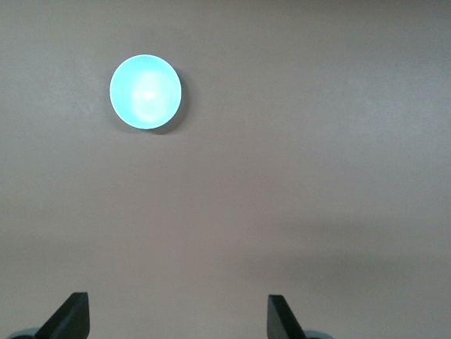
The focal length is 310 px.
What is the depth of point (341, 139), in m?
0.55
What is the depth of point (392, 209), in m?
0.56
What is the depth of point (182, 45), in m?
0.53
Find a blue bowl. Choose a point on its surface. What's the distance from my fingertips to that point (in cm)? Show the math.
Where the fingertips would meet: at (181, 301), depth ≈ 16.4 cm
Blue bowl: at (146, 91), depth ≈ 53.7 cm
Forward = object depth - fingertip depth = 53.7 - 16.4 = 37.3 cm
Right of the fingertips ≈ -8.7 cm
Down from the fingertips ≈ -23.4 cm
Distance = sqrt(forward^2 + right^2 + down^2) = sqrt(37.3^2 + (-8.7)^2 + (-23.4)^2) = 44.9 cm
